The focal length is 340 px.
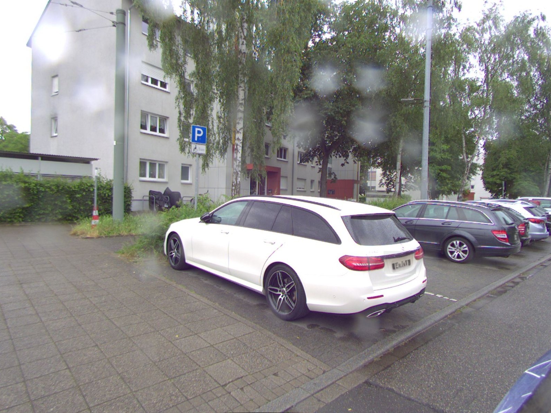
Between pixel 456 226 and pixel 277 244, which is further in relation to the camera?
pixel 456 226

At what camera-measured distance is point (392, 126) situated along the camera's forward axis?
23898 mm

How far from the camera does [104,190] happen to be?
12861 millimetres

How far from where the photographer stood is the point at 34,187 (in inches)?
436

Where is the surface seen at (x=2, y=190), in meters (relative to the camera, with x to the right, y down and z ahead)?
(-8.82, -0.50, 10.65)

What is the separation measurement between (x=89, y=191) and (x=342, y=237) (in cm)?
1159

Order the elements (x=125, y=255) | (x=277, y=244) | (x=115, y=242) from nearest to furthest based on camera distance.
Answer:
(x=277, y=244)
(x=125, y=255)
(x=115, y=242)

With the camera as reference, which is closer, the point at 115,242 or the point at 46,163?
the point at 115,242

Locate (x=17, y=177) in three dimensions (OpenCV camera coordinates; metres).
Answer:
(-8.75, -0.95, 11.21)

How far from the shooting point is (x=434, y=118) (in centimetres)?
1974

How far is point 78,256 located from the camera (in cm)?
676

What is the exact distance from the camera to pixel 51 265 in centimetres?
600

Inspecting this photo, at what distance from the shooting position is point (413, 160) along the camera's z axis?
3178cm

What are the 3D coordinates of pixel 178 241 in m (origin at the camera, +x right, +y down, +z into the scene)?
(-1.84, 0.64, 6.40)

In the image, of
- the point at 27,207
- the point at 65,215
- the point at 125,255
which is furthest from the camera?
the point at 65,215

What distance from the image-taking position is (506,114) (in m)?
26.6

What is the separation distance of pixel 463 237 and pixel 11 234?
11659mm

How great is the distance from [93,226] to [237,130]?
20.1 ft

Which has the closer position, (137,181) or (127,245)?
(127,245)

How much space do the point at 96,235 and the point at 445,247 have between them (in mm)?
9136

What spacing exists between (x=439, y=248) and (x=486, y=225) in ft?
3.98

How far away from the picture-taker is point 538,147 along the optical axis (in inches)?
1239

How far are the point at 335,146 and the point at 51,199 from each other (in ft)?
60.1
